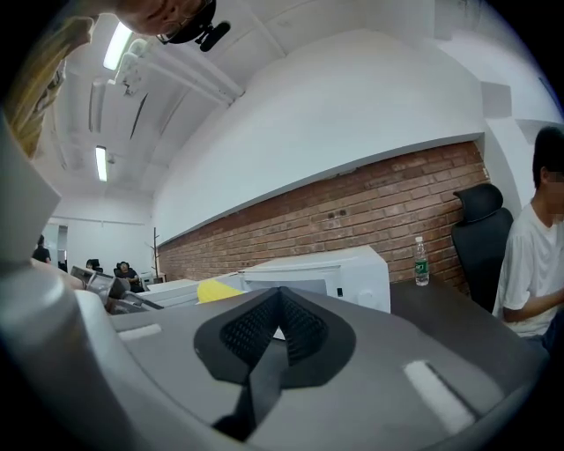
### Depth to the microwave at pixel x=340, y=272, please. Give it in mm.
286

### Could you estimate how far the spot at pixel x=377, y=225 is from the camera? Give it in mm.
642

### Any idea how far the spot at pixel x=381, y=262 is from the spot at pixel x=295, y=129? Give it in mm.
894

